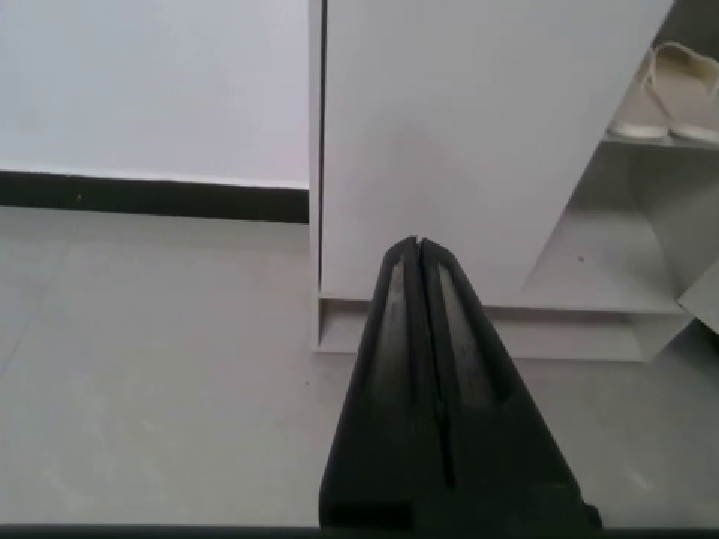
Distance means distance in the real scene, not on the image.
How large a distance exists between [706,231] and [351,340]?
1.620ft

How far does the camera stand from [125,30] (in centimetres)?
62.4

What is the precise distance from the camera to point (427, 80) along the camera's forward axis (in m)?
0.39

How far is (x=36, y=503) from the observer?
0.56m

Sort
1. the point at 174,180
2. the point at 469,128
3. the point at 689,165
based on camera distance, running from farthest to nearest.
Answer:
the point at 174,180 → the point at 689,165 → the point at 469,128

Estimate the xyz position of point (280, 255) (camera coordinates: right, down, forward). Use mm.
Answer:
(-128, -23, 786)

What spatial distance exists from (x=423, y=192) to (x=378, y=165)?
56 mm

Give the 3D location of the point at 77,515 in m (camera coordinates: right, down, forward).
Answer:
(-0.311, 0.271, 0.532)

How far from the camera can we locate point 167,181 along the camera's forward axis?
0.78 metres

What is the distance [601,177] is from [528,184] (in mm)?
365

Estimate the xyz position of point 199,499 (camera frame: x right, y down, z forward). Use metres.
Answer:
(-0.189, 0.271, 0.571)

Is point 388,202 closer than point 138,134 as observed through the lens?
Yes

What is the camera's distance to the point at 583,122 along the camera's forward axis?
1.368 ft

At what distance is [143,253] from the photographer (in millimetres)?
770

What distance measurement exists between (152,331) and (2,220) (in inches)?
13.11

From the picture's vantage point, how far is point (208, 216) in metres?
0.82

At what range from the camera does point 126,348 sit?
68.0 centimetres

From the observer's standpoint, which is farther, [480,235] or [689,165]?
[689,165]

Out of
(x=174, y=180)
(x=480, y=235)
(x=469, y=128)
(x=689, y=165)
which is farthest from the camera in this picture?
(x=174, y=180)

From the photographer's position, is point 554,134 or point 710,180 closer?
point 554,134

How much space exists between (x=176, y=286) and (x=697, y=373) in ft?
2.71

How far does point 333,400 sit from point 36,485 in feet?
1.18

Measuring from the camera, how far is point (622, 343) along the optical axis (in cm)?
74.1
